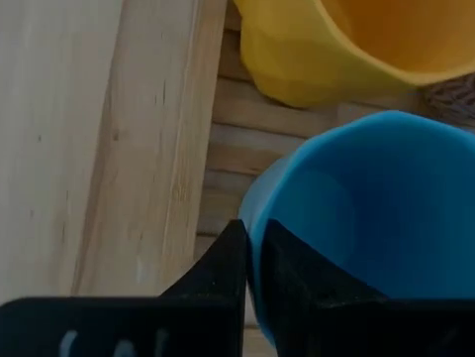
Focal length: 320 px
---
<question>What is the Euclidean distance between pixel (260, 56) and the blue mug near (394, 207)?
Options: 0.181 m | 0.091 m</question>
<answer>0.091 m</answer>
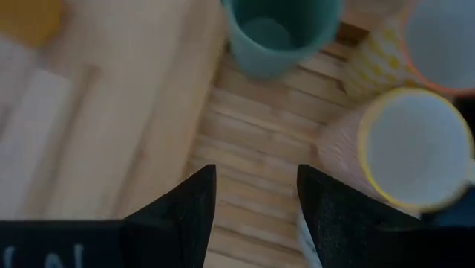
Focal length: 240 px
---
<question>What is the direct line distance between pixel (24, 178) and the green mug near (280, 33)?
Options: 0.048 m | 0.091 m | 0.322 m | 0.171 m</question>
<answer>0.322 m</answer>
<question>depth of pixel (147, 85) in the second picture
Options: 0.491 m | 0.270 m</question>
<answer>0.270 m</answer>
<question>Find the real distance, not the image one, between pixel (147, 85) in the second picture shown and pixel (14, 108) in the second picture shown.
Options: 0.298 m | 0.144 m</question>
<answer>0.144 m</answer>
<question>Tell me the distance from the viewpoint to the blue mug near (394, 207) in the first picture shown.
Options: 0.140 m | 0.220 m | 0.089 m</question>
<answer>0.140 m</answer>
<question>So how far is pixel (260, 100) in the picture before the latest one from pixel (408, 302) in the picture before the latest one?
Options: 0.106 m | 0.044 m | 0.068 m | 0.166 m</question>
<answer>0.166 m</answer>
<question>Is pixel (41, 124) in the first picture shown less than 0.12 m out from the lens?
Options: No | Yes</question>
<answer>No</answer>
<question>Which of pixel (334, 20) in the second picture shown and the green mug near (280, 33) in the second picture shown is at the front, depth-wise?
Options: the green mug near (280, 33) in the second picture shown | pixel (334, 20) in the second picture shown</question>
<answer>pixel (334, 20) in the second picture shown</answer>
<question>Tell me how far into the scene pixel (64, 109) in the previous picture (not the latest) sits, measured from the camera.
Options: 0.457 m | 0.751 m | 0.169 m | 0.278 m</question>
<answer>0.169 m</answer>
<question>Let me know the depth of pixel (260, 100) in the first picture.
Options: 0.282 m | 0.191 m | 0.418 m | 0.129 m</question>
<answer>0.191 m</answer>
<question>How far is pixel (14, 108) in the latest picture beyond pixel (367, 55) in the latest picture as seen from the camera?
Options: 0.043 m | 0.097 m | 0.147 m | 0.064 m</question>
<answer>0.043 m</answer>
